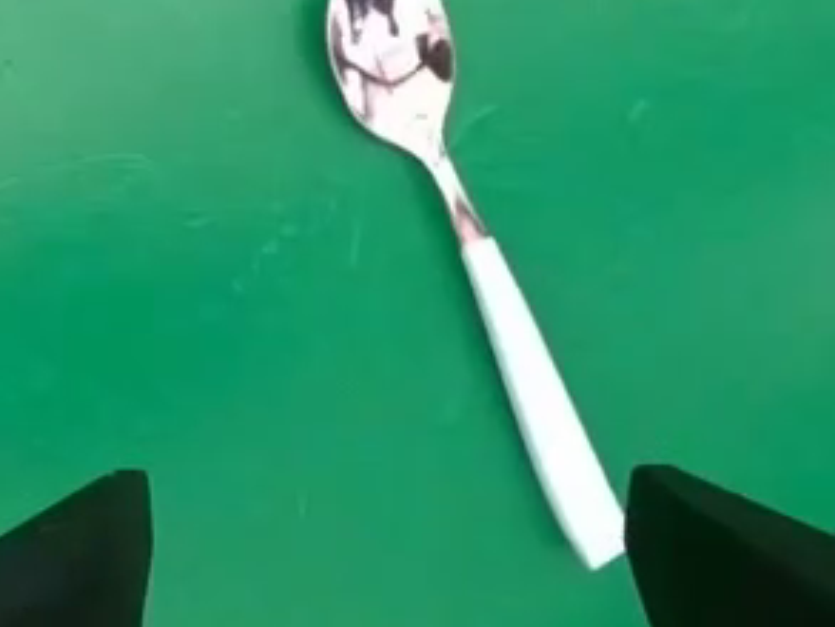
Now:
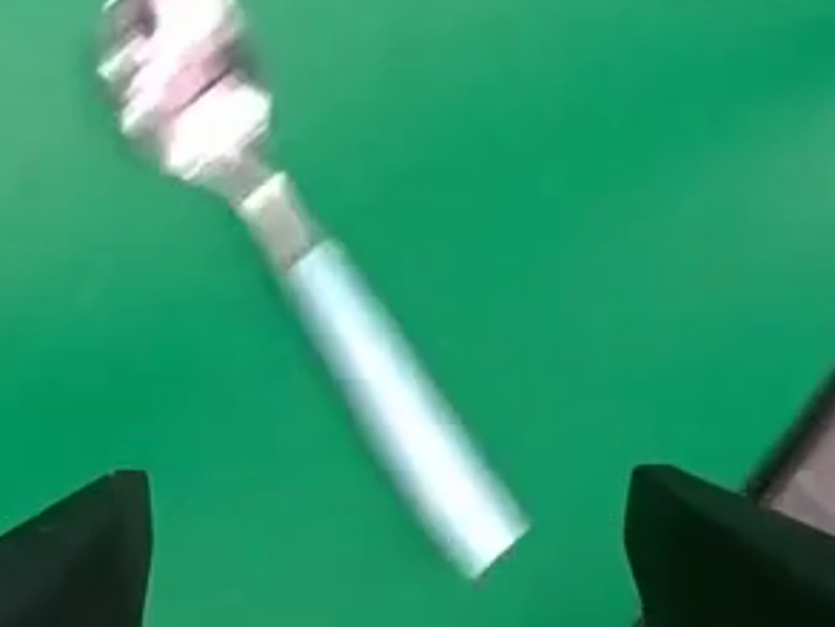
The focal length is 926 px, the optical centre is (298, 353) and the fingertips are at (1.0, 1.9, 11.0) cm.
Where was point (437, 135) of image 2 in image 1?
[619, 137]
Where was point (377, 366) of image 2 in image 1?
[517, 358]
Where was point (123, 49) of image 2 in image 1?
[339, 23]
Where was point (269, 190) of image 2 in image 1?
[448, 178]
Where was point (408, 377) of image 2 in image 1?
[541, 373]
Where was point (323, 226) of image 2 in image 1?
[485, 222]
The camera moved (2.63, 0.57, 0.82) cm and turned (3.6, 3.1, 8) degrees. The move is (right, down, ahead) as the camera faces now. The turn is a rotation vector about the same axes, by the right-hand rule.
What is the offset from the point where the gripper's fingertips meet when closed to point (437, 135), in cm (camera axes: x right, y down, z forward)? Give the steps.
Match in image 1: (619, 137)
Lens distortion: small
Corrected for the turn = (619, 137) rotated by (-3.6, -3.1, -8) degrees = (532, 163)
Parallax in x = 532 − 437 = 95 px
Pixels from centre = 532 − 298 = 234 px
Depth = (focal length × move right − pixels from centre × move ahead) / parallax = (926 × 2.63 − 234 × 0.82) / 95 = (2435.38 − 191.88) / 95 = 2243.5 / 95 = 23.6 cm
Right of the camera = (x − centre x) × depth / focal length = (437 − 298) × 23.6 / 926 = 3.5 cm
Down from the camera = (y − centre y) × depth / focal length = (135 − 353) × 23.6 / 926 = -5.6 cm
Offset = (right, down, depth) − fingertips = (3.5, -5.6, 23.6) − (1.0, 1.9, 11.0) = (2.5, -7.5, 12.6) cm
Between the fingers? no
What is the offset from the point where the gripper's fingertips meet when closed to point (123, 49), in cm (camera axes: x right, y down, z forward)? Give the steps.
Match in image 1: (339, 23)
Lens distortion: small
Corrected for the turn = (339, 23) rotated by (-3.6, -3.1, -8) degrees = (247, 88)
Parallax in x = 247 − 123 = 124 px
Pixels from centre = 247 − 298 = -51 px
Depth = (focal length × move right − pixels from centre × move ahead) / parallax = (926 × 2.63 − (-51) × 0.82) / 124 = (2435.38 − (-41.82)) / 124 = 2477.2 / 124 = 20.0 cm
Right of the camera = (x − centre x) × depth / focal length = (123 − 298) × 20.0 / 926 = -3.8 cm
Down from the camera = (y − centre y) × depth / focal length = (49 − 353) × 20.0 / 926 = -6.6 cm
Offset = (right, down, depth) − fingertips = (-3.8, -6.6, 20.0) − (1.0, 1.9, 11.0) = (-4.8, -8.5, 9.0) cm
Between the fingers? no
